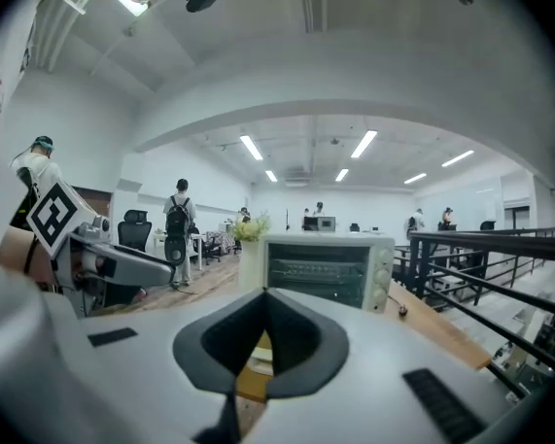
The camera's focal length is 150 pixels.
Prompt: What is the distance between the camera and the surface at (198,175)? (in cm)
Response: The distance between the lens and the surface at (198,175) is 322.1 centimetres.

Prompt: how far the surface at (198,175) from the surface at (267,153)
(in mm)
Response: The straight-line distance between the surface at (198,175) and the surface at (267,153) is 2371 millimetres.

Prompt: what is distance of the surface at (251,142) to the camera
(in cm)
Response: Measured from the camera, the surface at (251,142) is 287.0 centimetres away.

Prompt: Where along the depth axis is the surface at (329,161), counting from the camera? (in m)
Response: The surface at (329,161) lies at roughly 5.100 metres from the camera.

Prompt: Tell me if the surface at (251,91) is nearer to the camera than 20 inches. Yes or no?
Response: No

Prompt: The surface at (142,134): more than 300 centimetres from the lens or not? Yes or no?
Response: No

